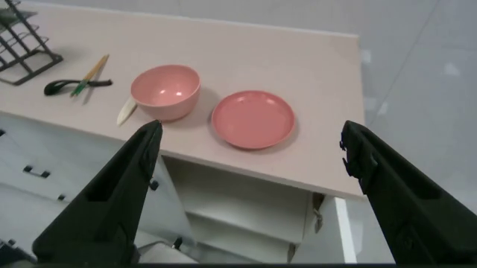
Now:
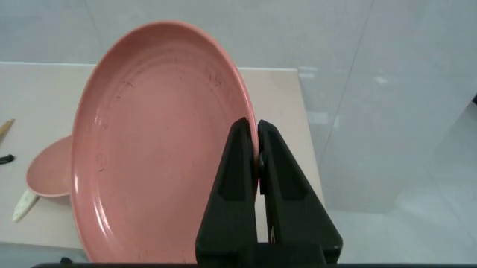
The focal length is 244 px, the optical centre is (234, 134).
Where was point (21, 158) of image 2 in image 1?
[118, 83]
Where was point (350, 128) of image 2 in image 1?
[402, 105]
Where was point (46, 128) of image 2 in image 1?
[134, 63]
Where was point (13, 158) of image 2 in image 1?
[111, 82]
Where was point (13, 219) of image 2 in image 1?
[117, 123]
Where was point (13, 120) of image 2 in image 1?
[108, 55]
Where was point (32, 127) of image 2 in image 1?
[123, 61]
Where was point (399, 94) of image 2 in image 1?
[465, 75]
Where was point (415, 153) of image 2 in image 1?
[470, 142]
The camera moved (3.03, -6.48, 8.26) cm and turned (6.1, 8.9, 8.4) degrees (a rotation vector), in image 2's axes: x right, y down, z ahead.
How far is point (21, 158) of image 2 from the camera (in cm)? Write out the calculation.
Same point in image 1: (118, 83)
Lens distortion: small
Without the rotation = (118, 83) rotated by (-6.1, -8.9, -8.4) degrees = (64, 128)
Disparity in x = 64 - 21 = 43 px
Pixels from centre = 64 - 234 = -170 px
Depth = (focal length * move right - pixels from centre * move ahead) / disparity = (244 * 3.03 - (-170) * 8.26) / 43 = (739.32 - (-1404.2)) / 43 = 2143.52 / 43 = 49.8 cm
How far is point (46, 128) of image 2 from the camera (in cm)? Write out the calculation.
Same point in image 1: (134, 63)
Lens distortion: small
Without the rotation = (134, 63) rotated by (-6.1, -8.9, -8.4) degrees = (81, 105)
Disparity in x = 81 - 46 = 35 px
Pixels from centre = 81 - 234 = -153 px
Depth = (focal length * move right - pixels from centre * move ahead) / disparity = (244 * 3.03 - (-153) * 8.26) / 35 = (739.32 - (-1263.78)) / 35 = 2003.1 / 35 = 57.2 cm
